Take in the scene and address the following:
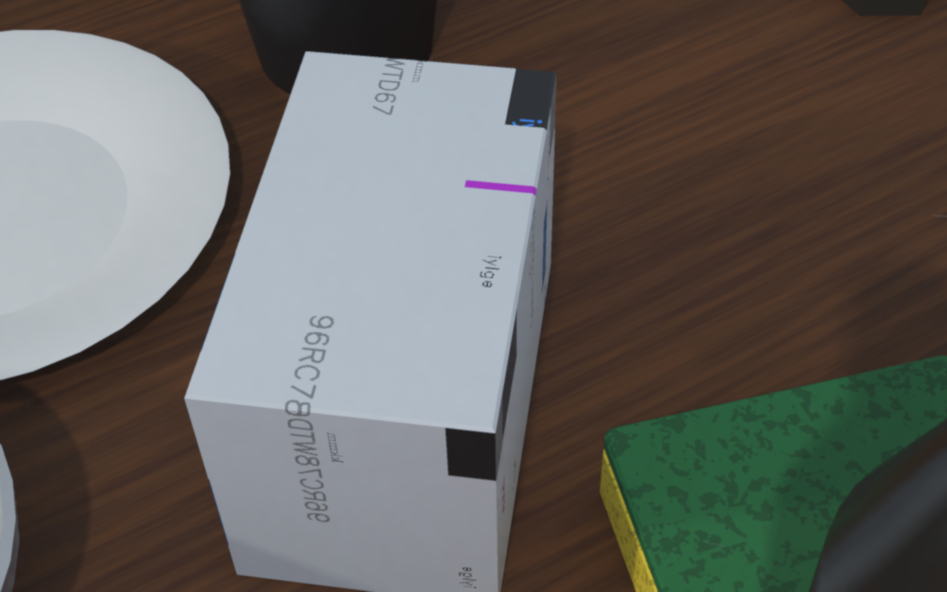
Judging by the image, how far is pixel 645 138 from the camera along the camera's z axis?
479 millimetres

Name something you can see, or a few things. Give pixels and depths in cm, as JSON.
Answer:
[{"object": "box", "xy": [382, 328], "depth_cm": 32.3}]

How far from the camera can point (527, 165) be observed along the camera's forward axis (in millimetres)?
357

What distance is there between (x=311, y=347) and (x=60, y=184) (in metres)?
0.182

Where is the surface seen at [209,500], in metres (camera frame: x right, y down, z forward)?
(-0.073, 0.057, 0.388)

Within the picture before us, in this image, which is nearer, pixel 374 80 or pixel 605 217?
pixel 374 80

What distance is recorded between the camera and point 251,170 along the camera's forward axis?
18.61 inches

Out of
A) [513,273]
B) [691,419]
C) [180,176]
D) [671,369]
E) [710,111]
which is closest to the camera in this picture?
[513,273]

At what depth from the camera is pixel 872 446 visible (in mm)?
361

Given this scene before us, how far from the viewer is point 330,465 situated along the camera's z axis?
12.77 inches

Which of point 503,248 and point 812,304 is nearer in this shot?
point 503,248

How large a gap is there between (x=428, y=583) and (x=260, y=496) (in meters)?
0.052

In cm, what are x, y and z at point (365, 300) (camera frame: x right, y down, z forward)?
(-2.5, 0.1, 32.9)

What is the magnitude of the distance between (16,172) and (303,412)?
0.679 feet

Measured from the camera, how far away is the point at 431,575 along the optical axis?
1.170 feet

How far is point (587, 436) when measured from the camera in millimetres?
400

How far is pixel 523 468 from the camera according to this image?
0.393 meters

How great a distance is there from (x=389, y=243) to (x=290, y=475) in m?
0.060
